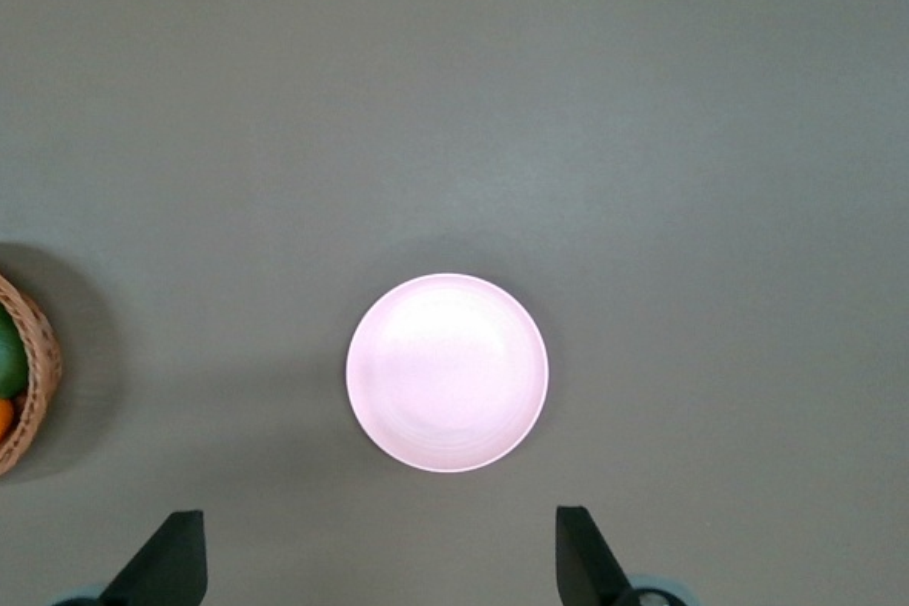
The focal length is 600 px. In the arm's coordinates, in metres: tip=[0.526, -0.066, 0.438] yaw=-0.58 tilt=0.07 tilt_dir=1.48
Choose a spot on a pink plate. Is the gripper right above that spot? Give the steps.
Pink plate: at (448, 371)
Going straight down, the gripper lands at: (420, 338)
Offset right in the picture ≈ 0.028 m
Offset up in the picture ≈ -0.033 m
Picture right, in the arm's axes = (cos(yaw), sin(yaw)) = (cos(-0.58), sin(-0.58)) = (0.836, -0.548)
Picture up, in the arm's axes = (-sin(yaw), cos(yaw)) = (0.548, 0.836)
Move = offset right × picture right + offset up × picture up = 0.028 × (0.836, -0.548) + (-0.033) × (0.548, 0.836) = (0.005, -0.043) m
Goal = tip + move = (0.526, -0.066) + (0.005, -0.043) = (0.531, -0.109) m
Length of the move = √(0.005² + (-0.043)²) = 0.043 m
Lined up (within 0.02 m)? 0.043 ≥ 0.02, so no
